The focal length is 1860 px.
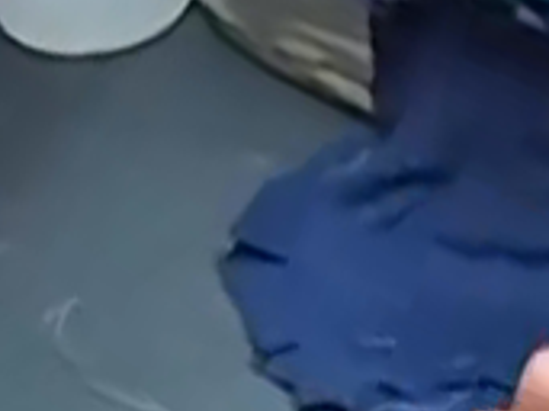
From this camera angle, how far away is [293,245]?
0.602m

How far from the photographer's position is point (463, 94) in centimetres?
59.0

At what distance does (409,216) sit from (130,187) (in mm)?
104

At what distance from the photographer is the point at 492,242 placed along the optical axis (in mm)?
587

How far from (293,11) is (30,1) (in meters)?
0.106

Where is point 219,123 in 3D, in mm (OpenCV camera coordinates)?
(-19, -29, 660)

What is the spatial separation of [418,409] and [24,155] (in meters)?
0.194

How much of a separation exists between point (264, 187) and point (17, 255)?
0.087 metres

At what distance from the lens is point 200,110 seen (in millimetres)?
668

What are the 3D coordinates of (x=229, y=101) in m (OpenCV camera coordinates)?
(-0.016, -0.038, 0.671)

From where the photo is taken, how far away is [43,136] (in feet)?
2.218

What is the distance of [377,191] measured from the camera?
0.607 m

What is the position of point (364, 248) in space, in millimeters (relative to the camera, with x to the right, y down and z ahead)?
(29, 14, 594)

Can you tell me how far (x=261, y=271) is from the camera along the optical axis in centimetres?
59.8

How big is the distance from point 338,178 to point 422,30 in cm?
5.9

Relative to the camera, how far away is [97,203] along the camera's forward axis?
2.107 ft

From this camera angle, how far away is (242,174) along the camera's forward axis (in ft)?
2.072
